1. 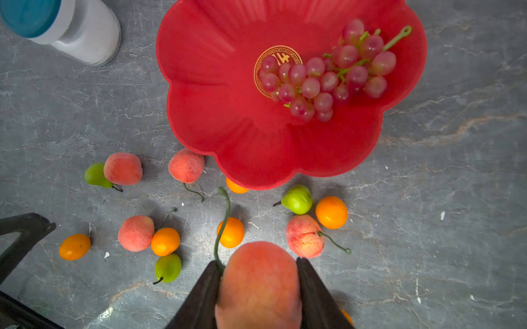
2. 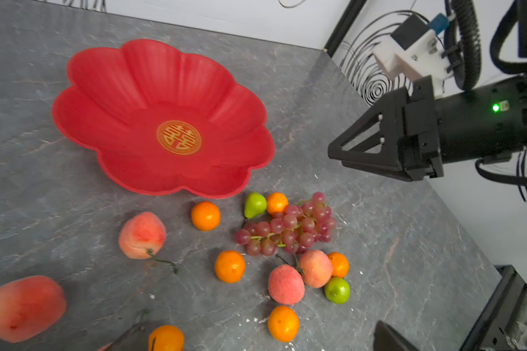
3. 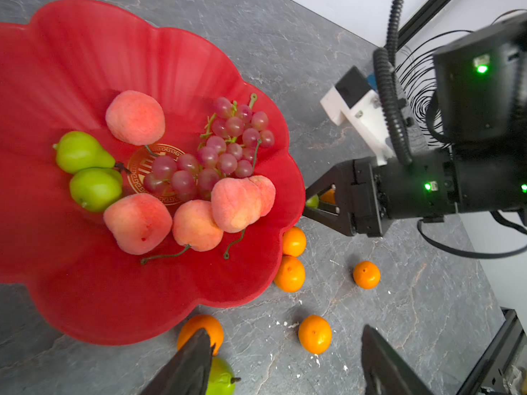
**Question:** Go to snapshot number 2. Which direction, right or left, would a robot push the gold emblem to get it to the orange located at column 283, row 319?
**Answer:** right

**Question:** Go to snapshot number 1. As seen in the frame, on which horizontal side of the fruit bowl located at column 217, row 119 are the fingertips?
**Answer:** right

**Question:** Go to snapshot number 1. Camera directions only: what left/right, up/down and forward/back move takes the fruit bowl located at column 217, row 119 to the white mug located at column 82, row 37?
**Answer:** left by 16.8 cm, then up by 9.7 cm, then forward by 0.5 cm

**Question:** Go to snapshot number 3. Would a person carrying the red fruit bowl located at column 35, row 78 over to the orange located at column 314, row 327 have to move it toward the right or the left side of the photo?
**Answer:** right

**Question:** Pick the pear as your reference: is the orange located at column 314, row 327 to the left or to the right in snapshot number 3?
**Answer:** right

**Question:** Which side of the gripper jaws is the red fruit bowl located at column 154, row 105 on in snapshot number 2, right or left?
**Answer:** left

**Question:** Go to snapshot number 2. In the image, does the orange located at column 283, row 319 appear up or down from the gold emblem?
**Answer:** down

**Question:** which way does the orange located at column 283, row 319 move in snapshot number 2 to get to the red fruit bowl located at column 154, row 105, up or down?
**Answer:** up

